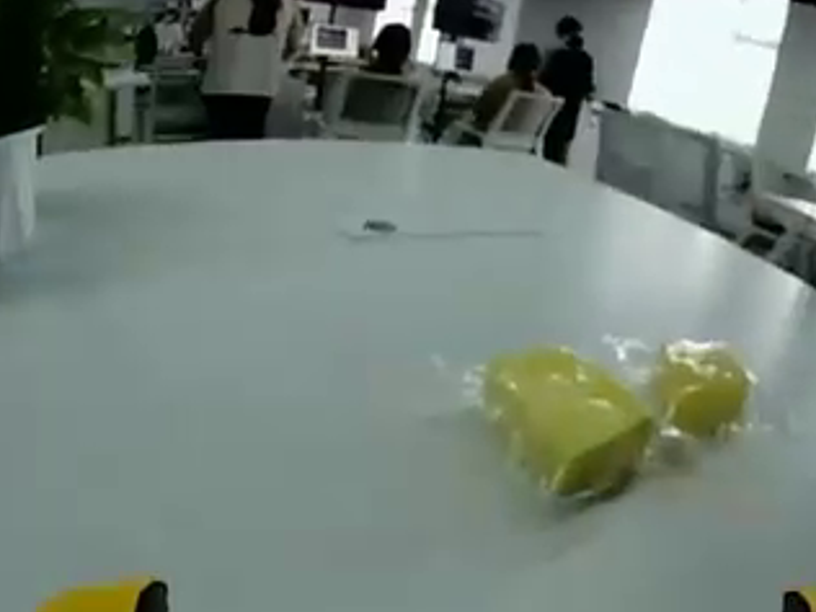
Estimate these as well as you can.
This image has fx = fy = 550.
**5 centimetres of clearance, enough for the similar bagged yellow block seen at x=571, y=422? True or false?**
false

